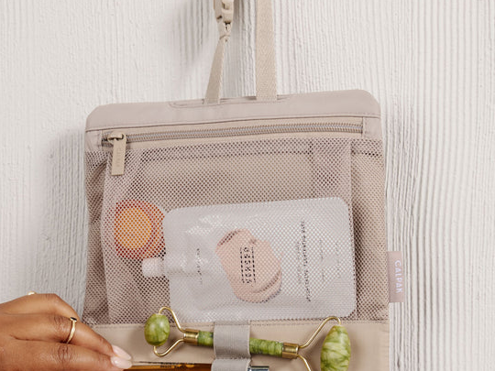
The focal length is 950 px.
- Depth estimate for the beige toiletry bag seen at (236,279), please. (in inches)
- ~26.4 in
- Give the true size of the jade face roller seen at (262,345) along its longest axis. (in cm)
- ~14.4 cm
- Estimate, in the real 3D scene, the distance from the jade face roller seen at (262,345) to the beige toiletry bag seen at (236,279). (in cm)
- ~5.1 cm
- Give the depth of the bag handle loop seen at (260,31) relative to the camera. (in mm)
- ~707 mm
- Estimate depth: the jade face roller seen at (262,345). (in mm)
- ~658 mm
